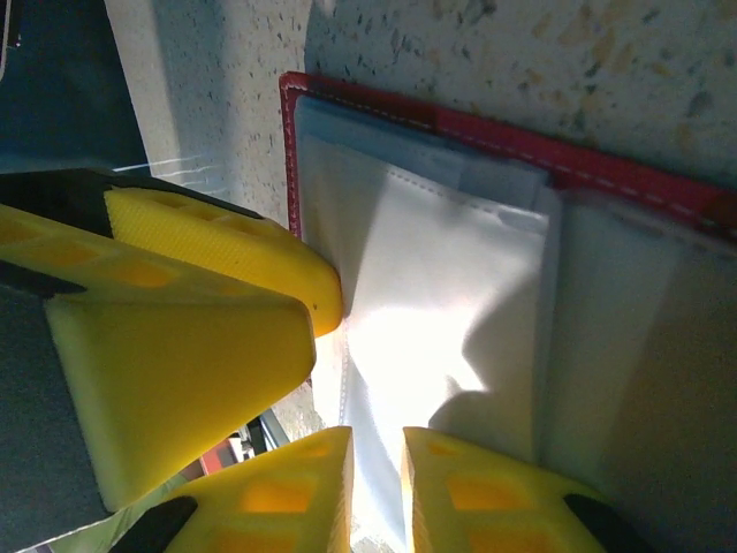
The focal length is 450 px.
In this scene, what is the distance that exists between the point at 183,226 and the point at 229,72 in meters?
0.09

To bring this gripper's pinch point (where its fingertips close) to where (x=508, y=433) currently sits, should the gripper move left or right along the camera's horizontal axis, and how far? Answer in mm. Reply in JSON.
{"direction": "right", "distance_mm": 22}

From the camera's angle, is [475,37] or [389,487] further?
[389,487]

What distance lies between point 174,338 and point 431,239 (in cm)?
4.4

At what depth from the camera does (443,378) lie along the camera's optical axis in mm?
86

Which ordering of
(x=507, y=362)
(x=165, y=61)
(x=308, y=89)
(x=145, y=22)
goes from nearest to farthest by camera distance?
(x=507, y=362)
(x=308, y=89)
(x=165, y=61)
(x=145, y=22)

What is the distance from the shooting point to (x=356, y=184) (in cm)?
9.2

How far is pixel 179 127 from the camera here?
0.966 feet

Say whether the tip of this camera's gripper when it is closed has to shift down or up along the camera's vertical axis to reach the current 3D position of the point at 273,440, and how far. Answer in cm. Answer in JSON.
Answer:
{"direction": "down", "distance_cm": 7.4}

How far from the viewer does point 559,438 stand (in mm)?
68

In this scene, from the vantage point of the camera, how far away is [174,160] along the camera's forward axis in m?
0.35

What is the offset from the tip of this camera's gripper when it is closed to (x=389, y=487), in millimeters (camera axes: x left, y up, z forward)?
(-4, -22, 30)

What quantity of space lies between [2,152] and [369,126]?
63.2cm

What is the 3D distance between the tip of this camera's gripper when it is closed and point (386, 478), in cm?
3.5

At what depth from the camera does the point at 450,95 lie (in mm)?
71

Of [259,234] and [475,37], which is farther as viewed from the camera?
[259,234]

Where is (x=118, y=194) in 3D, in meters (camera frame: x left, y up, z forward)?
(0.061, 0.021, 0.109)

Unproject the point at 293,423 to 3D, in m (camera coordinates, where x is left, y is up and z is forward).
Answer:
(0.043, -0.079, 0.250)

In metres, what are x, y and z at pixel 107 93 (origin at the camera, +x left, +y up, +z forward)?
(0.323, 0.230, 0.549)

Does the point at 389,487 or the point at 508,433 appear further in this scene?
the point at 389,487

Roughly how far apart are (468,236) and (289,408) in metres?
0.20

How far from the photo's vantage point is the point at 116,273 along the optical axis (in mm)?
72

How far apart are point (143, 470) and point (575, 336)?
0.07 metres

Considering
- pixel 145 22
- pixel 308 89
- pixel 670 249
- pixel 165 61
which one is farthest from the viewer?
pixel 145 22

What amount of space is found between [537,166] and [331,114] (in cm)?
5.2

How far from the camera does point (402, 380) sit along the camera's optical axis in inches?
3.95

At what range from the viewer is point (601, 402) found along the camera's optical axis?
0.198 feet
